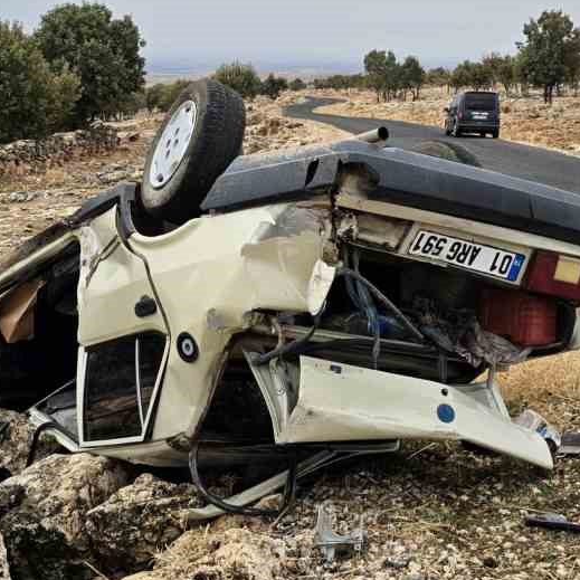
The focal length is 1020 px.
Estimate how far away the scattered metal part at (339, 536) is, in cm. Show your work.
Endpoints: (327, 502), (327, 563)
Physical size ≈ 21.5 cm
Apparent size = 563 - 502 = 61 px
Depth = focal length * physical size / apparent size = 1020 * 21.5 / 61 = 359.5 cm
